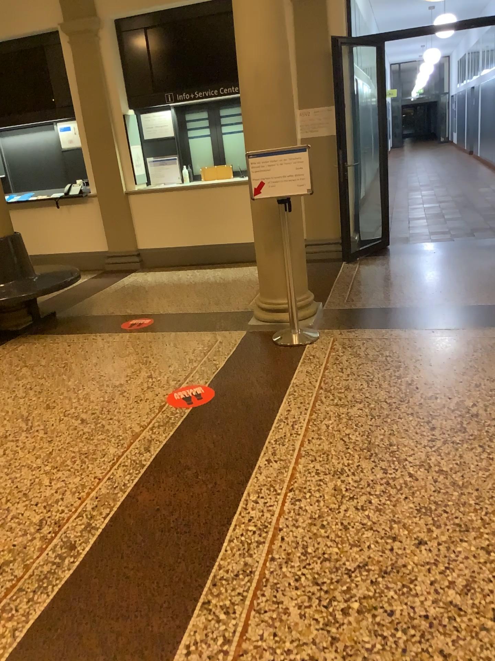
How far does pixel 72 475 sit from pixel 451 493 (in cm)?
173

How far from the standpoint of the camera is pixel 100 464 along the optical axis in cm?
272

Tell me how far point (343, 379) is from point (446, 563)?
155 cm

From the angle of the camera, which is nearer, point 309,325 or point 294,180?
point 294,180

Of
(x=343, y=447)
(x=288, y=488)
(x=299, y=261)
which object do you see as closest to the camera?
(x=288, y=488)

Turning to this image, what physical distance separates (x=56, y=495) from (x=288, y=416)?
1.24m

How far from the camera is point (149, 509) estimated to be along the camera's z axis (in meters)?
2.35

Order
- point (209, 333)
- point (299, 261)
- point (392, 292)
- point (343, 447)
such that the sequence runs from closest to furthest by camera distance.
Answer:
1. point (343, 447)
2. point (299, 261)
3. point (209, 333)
4. point (392, 292)

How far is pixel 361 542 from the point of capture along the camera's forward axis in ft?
6.64

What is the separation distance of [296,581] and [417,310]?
294 centimetres

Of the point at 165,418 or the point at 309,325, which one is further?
the point at 309,325

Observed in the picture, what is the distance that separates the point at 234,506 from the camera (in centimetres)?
231

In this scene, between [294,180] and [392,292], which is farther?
[392,292]

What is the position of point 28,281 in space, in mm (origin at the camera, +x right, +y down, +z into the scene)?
(-1963, -376, 4934)

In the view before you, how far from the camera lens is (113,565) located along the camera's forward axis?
2.06 metres

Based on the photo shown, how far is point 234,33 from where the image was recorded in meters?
3.80

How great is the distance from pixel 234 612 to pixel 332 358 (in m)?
2.09

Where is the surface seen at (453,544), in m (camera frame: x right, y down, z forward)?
(0.74, 0.79, 1.96)

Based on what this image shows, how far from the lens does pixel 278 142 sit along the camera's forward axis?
3.92 m

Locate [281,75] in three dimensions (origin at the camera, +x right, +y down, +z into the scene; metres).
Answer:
(0.24, -1.75, 3.87)

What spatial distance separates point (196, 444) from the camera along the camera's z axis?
111 inches

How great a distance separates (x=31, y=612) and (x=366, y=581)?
115cm

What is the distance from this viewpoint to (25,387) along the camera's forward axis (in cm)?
380
